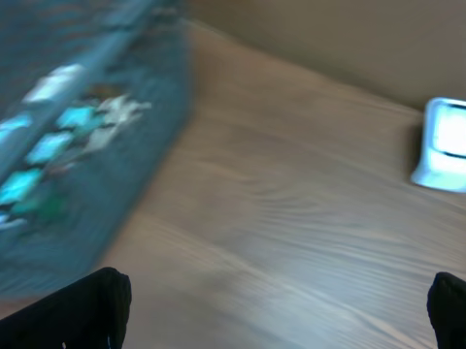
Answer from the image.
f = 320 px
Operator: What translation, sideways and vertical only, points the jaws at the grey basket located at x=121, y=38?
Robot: 12.8 centimeters to the left, 6.0 centimeters up.
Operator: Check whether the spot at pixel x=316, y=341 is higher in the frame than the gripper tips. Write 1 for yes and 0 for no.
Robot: 0.
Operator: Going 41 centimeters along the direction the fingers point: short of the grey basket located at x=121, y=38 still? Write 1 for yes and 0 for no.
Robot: 0
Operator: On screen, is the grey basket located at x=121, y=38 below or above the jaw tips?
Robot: Above.
